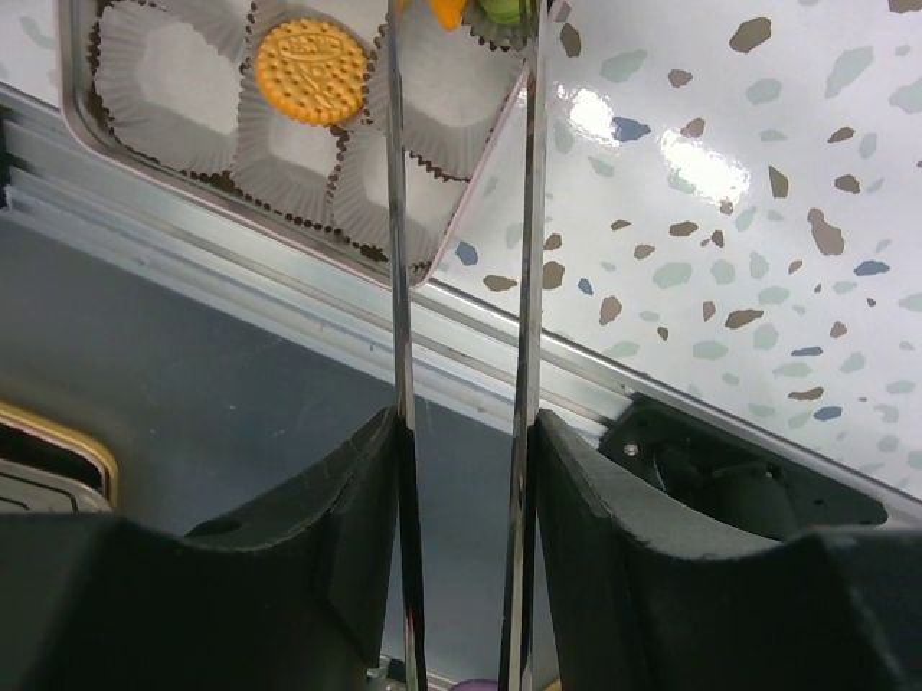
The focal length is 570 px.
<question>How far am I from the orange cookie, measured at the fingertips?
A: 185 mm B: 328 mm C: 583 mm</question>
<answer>A</answer>
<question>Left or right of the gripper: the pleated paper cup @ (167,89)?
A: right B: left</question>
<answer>B</answer>
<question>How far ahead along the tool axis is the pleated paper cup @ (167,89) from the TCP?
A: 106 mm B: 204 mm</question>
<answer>B</answer>
